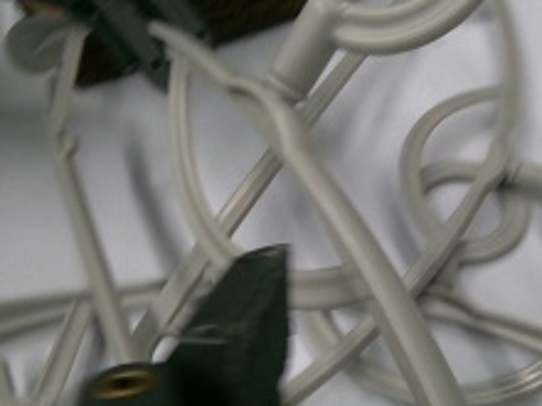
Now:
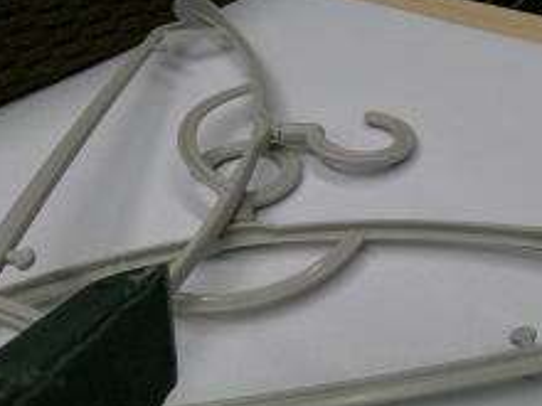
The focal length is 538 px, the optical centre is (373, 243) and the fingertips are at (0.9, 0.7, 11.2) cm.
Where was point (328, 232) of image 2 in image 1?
[532, 336]
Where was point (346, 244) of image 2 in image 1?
out of view
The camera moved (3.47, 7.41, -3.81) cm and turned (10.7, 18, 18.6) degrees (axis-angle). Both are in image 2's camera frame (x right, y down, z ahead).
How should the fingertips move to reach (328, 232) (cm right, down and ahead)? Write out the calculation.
Same point in image 1: (532, 336)
Lens distortion: small
Corrected for the turn = (532, 336) rotated by (-10.7, -18, -18.6) degrees = (401, 406)
Disparity in y = 406 - 232 = 174 px
Pixels from centre = 406 - 243 = 163 px
Depth = (focal length * move down - pixels from centre * move ahead) / disparity = (538 * 7.41 - 163 * (-3.81)) / 174 = (3986.58 - (-621.03)) / 174 = 4607.61 / 174 = 26.5 cm
Right of the camera = (x - centre x) * depth / focal length = (328 - 373) * 26.5 / 538 = -2.2 cm
Down from the camera = (y - centre y) * depth / focal length = (232 - 243) * 26.5 / 538 = -0.5 cm
Offset = (right, down, depth) - fingertips = (-2.2, -0.5, 26.5) - (0.9, 0.7, 11.2) = (-3.1, -1.2, 15.3) cm
If I closed now, would that point be between the fingertips? no
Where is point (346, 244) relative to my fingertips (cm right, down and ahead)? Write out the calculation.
Same point in image 1: out of view, so can't triangulate
Depth ≈ 25.5 cm
Right of the camera = (x - centre x) * depth / focal length = (346 - 373) * 25.5 / 538 = -1.3 cm
Down from the camera = (y - centre y) * depth / focal length = (244 - 243) * 25.5 / 538 = 0.0 cm
Offset = (right, down, depth) - fingertips = (-1.3, 0.0, 25.5) - (0.9, 0.7, 11.2) = (-2.2, -0.7, 14.3) cm
If I closed now, would that point be between the fingertips? no
